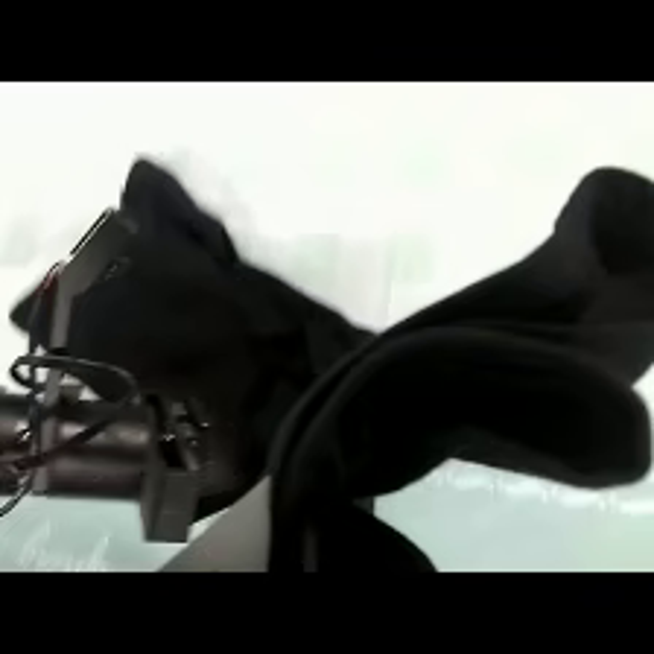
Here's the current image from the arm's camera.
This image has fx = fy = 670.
<question>what is the distance from camera to the spot at pixel <36, 162> minus the distance to the spot at pixel <129, 518></question>
<answer>116 mm</answer>
<question>what is the distance from camera to the spot at pixel <39, 112> minus the distance to the spot at pixel <448, 124></question>
<answer>170 mm</answer>
<question>how far away is the spot at pixel <59, 529> from the camera in this shot</question>
<answer>586 mm</answer>
<question>How much is the distance from the spot at pixel <39, 112> to the spot at pixel <59, 529>?</question>
<answer>421 mm</answer>
<question>In this picture, how far from the camera is the spot at pixel <381, 127>?</question>
<answer>541 mm</answer>
<question>Quick check: how far is the spot at pixel <381, 127> from the spot at pixel <448, 124>?</question>
<answer>53 mm</answer>
<question>Not the pixel distance, the real one: how far is the spot at pixel <36, 162> from the spot at pixel <129, 518>?</question>
<answer>374 mm</answer>
<question>the depth at the spot at pixel <226, 167>?</question>
<answer>591 mm</answer>
